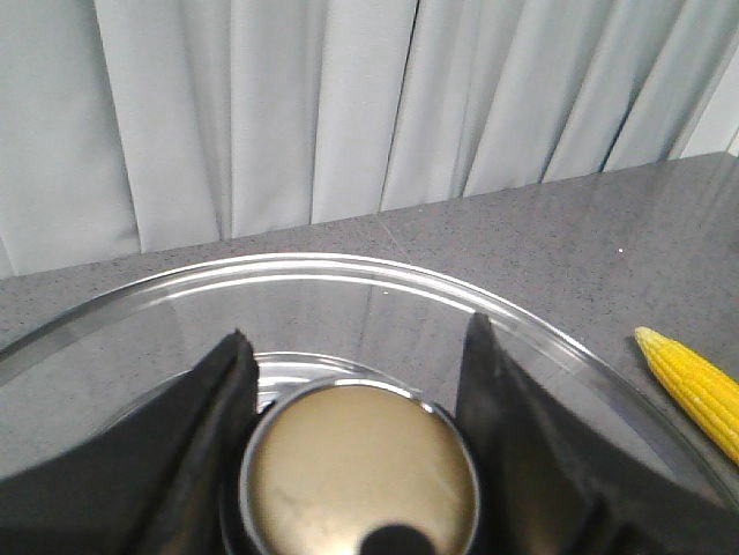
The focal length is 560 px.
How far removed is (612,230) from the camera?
29.35 inches

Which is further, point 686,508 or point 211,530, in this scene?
point 211,530

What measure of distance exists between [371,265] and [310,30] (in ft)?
1.21

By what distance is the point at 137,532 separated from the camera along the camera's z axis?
0.06 meters

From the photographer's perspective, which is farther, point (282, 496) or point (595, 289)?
point (595, 289)

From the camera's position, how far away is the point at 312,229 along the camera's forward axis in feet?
2.18

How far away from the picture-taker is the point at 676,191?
2.790ft

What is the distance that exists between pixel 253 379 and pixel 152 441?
0.121 ft

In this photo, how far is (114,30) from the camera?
0.44 metres

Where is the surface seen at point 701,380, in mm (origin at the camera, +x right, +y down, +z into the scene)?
(289, 112, 499)

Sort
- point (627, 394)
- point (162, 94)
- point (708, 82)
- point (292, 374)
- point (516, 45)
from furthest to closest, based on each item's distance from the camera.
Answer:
point (708, 82) → point (516, 45) → point (162, 94) → point (292, 374) → point (627, 394)

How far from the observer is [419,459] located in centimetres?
9.6

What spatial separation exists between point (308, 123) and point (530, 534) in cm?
54.4

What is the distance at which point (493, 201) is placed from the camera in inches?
30.08

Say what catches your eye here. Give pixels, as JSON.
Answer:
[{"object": "glass lid", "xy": [543, 335]}]

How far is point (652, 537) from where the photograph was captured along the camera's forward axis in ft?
0.20

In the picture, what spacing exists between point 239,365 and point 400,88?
54.0 cm

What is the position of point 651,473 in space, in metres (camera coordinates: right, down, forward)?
(0.037, 0.029, 0.075)
